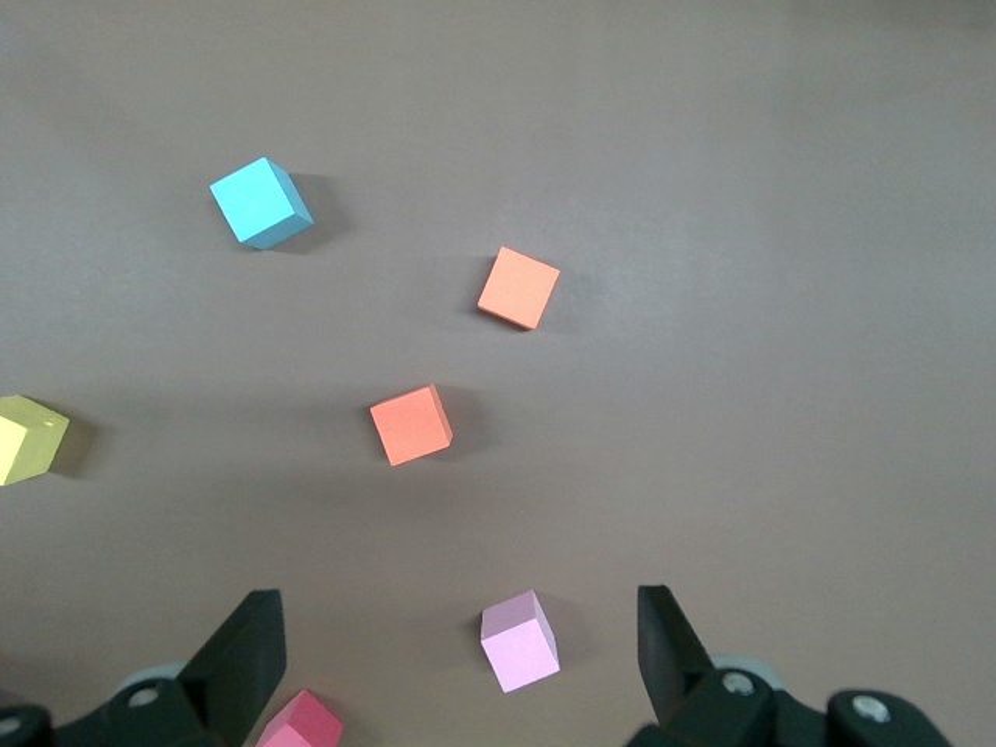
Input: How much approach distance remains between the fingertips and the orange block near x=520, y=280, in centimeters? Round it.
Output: Approximately 41 cm.
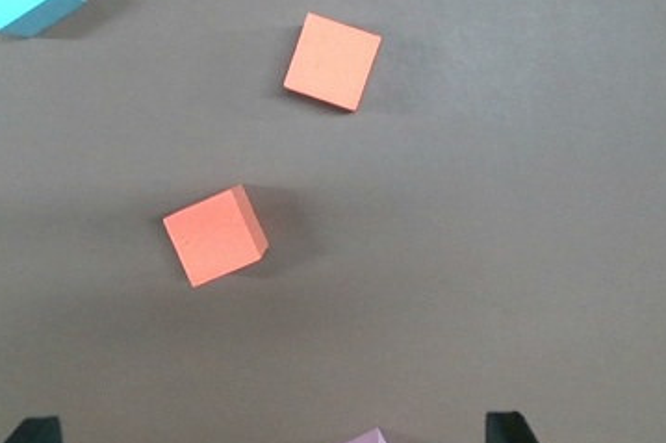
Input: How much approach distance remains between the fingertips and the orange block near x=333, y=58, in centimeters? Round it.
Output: Approximately 39 cm.
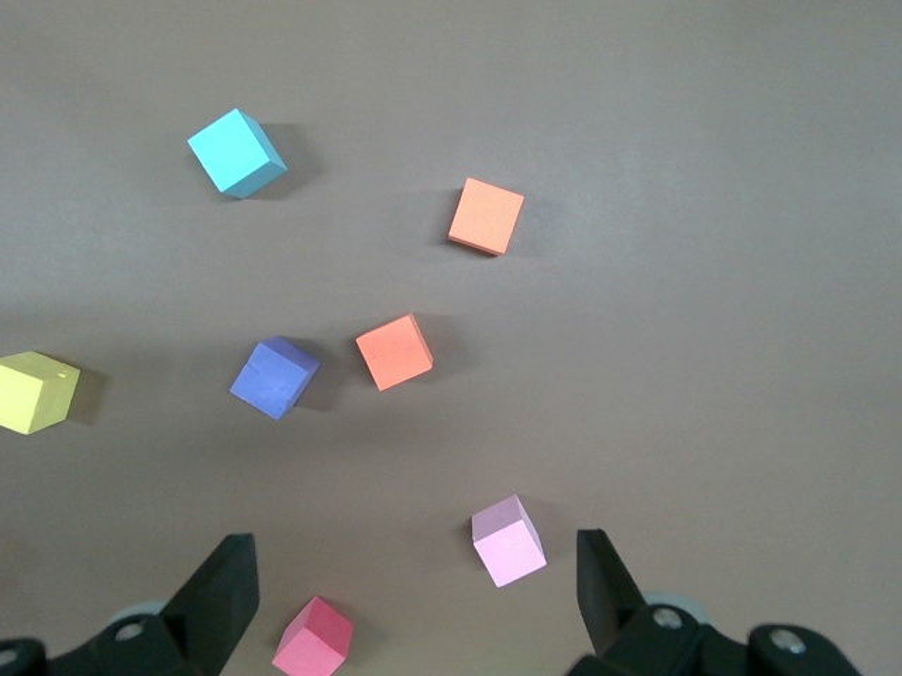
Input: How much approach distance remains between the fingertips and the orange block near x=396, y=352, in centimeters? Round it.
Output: Approximately 39 cm.
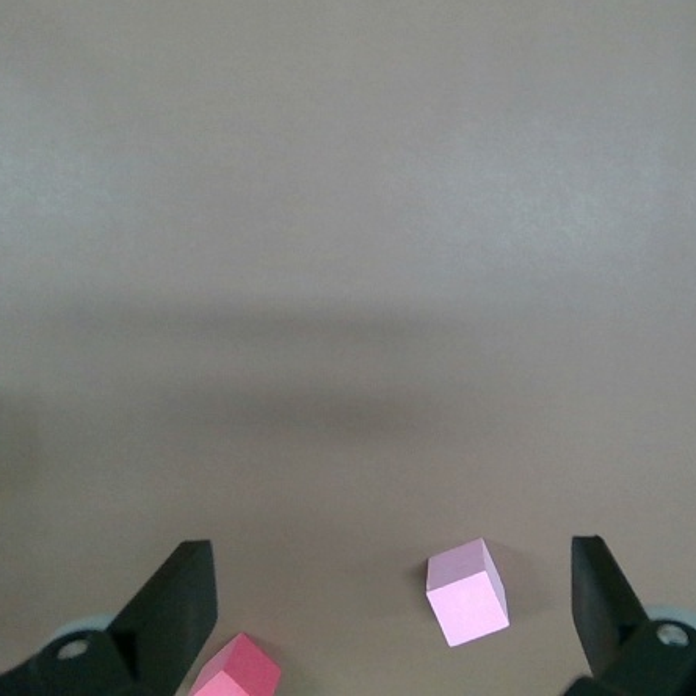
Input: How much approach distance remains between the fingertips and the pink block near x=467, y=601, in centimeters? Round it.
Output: Approximately 36 cm.
